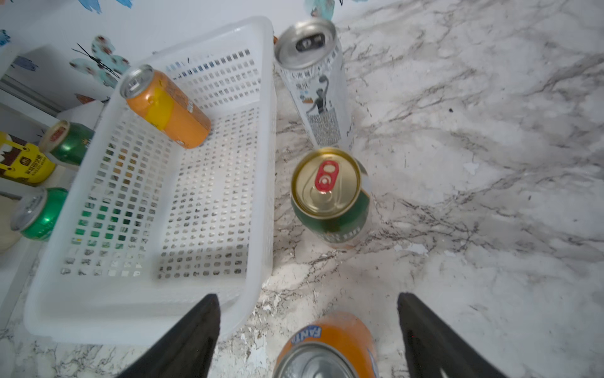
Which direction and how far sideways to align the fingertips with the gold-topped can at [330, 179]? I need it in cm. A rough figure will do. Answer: right by 2 cm
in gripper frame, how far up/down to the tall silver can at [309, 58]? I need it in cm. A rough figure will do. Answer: up by 10 cm
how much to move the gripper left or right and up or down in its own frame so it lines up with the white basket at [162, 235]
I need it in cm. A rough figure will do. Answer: left by 22 cm, down by 12 cm
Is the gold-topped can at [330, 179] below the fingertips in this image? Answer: no
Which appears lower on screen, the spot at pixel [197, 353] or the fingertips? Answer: the spot at pixel [197, 353]
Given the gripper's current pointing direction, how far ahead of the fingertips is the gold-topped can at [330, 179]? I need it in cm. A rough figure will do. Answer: approx. 8 cm
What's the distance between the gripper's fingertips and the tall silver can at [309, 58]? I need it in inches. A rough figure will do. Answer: approx. 6 in
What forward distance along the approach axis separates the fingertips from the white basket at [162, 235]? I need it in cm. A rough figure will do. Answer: approx. 19 cm
